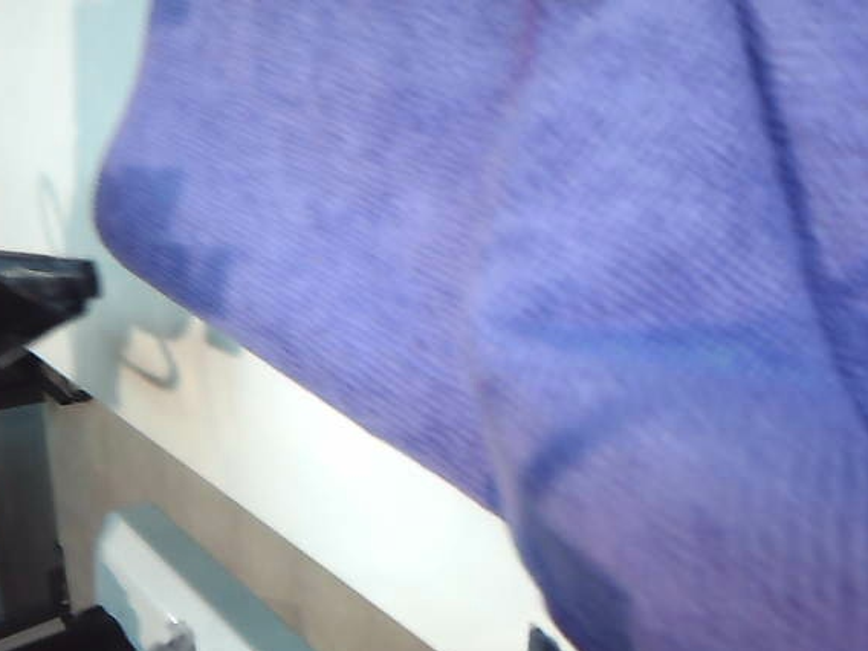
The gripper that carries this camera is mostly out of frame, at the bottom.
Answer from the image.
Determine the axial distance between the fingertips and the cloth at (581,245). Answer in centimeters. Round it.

About 5 cm.

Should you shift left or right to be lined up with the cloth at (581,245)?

Right.

